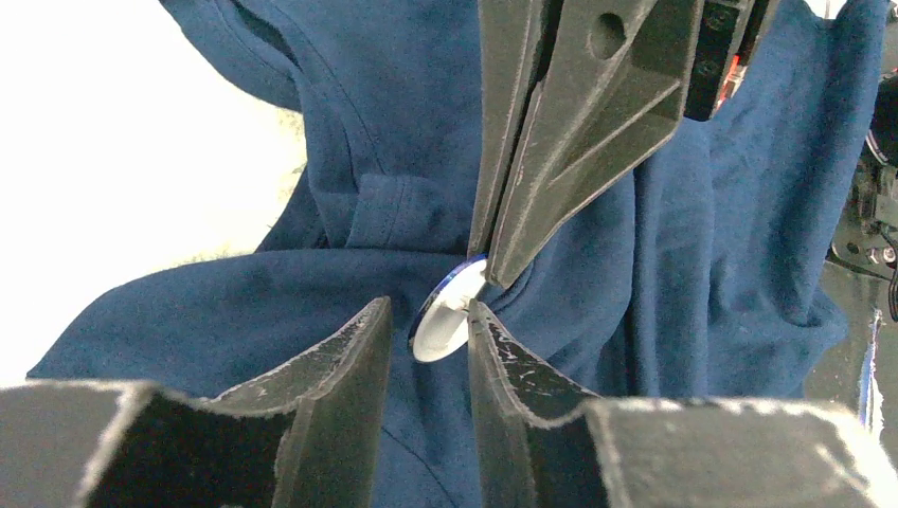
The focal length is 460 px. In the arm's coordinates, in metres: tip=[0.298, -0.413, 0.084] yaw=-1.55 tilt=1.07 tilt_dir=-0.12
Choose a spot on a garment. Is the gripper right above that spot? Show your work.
Garment: at (665, 301)
Where the gripper would land: (429, 310)
Gap right in the image ~ 0.124 m
Gap up in the image ~ 0.009 m
Image right, in the arm's axes = (cos(yaw), sin(yaw)) = (cos(-1.55), sin(-1.55)) = (0.021, -1.000)
Image up, in the arm's axes = (-sin(yaw), cos(yaw)) = (1.000, 0.021)
Move = gap right * image right + gap up * image up = 0.124 * (0.021, -1.000) + 0.009 * (1.000, 0.021) = (0.012, -0.124) m
Target = tip + move = (0.298, -0.413) + (0.012, -0.124) = (0.310, -0.537) m
Length of the move = sqrt(0.012**2 + (-0.124)**2) = 0.125 m
Lined up (within 0.02 m)? 0.125 >= 0.02, so no
